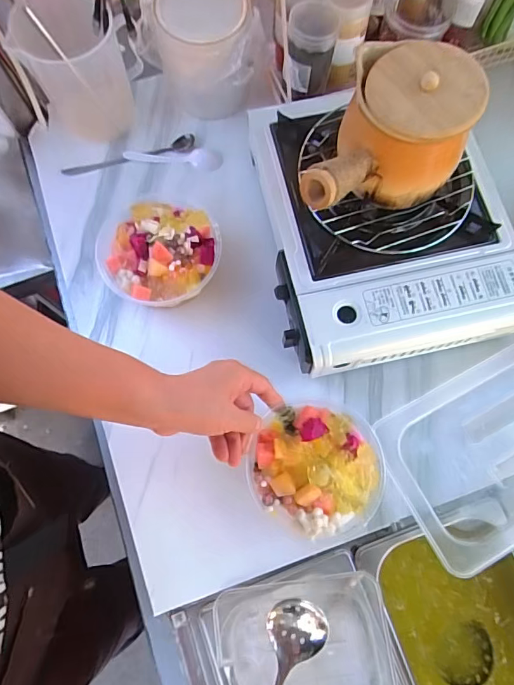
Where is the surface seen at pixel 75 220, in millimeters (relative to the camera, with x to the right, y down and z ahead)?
(-241, -162, 602)

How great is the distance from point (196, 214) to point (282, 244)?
11.5 cm

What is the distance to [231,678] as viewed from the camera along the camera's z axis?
1.444ft

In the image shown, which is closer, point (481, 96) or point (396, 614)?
point (481, 96)

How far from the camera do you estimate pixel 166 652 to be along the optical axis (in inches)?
17.82

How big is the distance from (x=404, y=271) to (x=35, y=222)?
1.920 ft

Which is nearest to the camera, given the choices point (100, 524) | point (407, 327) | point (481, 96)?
point (481, 96)

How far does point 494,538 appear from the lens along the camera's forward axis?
0.439 metres

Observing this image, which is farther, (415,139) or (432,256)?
(432,256)

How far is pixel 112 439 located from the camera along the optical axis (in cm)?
51.5

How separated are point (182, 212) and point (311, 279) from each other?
18.3 cm

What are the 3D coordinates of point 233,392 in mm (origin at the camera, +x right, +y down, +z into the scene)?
(-22, 48, 413)

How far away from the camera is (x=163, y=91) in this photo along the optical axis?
62.6 cm

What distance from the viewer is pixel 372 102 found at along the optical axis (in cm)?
39.5

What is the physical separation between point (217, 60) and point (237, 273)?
25.9 centimetres

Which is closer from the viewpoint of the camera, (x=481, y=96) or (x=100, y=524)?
(x=481, y=96)

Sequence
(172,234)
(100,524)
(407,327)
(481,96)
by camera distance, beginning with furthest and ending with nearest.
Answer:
1. (100,524)
2. (172,234)
3. (407,327)
4. (481,96)

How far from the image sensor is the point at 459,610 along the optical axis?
1.579ft

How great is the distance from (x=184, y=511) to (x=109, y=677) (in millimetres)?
1042

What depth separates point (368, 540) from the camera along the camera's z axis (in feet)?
1.571

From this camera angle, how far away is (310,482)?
444 mm

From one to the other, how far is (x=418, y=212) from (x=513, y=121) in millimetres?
351

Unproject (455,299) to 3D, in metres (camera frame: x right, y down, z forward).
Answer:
(0.214, -0.046, 0.471)
